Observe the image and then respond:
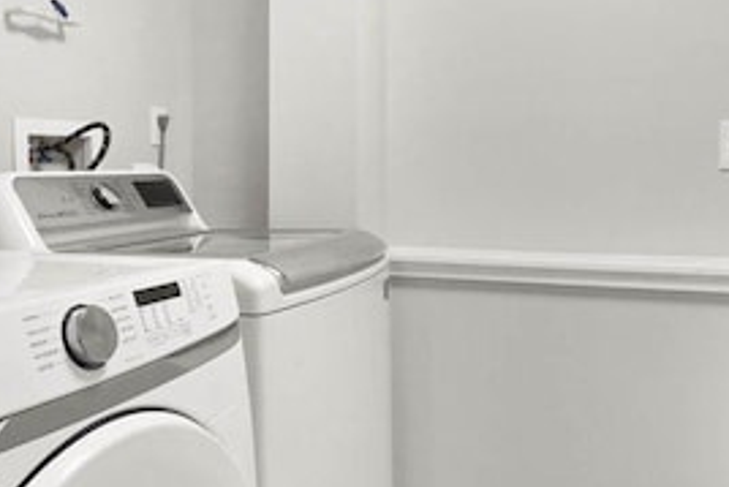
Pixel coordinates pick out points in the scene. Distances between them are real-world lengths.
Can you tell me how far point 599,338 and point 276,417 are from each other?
1.03 metres

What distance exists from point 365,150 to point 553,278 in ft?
1.89

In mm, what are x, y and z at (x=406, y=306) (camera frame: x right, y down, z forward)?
(115, 164, 2195)

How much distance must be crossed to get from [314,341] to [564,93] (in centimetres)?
108

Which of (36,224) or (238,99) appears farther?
(238,99)

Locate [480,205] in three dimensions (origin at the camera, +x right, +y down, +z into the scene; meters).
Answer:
(0.31, -0.10, 2.20)

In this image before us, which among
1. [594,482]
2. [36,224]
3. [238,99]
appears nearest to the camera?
[36,224]

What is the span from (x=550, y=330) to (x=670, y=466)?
1.40 ft

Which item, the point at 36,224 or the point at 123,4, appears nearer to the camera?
the point at 36,224

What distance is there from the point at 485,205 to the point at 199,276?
1234 millimetres

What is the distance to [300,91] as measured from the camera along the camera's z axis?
7.04ft

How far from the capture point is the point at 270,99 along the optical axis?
2.20 m

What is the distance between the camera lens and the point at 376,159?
220 cm

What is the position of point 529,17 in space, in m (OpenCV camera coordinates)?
(0.43, -0.59, 2.13)

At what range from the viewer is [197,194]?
2.49 meters

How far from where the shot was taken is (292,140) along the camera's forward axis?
2162mm

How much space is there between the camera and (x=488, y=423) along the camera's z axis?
213 centimetres

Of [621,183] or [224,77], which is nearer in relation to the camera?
[621,183]

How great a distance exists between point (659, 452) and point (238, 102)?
1.50 metres

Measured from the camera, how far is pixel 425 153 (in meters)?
2.25

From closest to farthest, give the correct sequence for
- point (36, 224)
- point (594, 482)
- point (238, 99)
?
point (36, 224)
point (594, 482)
point (238, 99)

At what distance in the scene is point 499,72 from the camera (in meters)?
2.17

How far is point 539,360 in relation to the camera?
6.82ft
